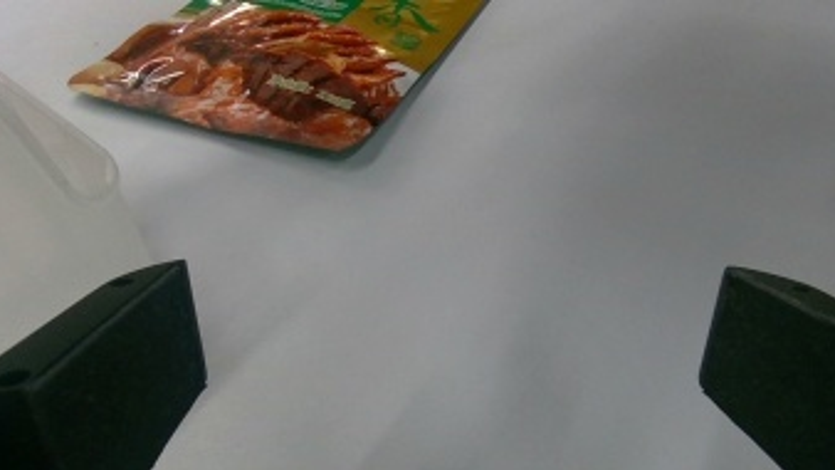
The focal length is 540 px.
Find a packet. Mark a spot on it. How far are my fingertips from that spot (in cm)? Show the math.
Where the fingertips would meet: pixel (463, 306), depth ≈ 11.2 cm
Packet: pixel (290, 70), depth ≈ 25.4 cm
Ahead = object depth - fingertip depth = 25.4 - 11.2 = 14.2 cm
Right of the fingertips ≈ -6.9 cm
Down from the fingertips ≈ -10.9 cm
Distance = sqrt(ahead^2 + right^2 + down^2) = sqrt(14.2^2 + (-6.9)^2 + (-10.9)^2) = 19.2 cm
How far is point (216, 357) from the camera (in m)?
0.17
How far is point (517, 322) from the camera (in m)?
0.18
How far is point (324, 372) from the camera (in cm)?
16.6
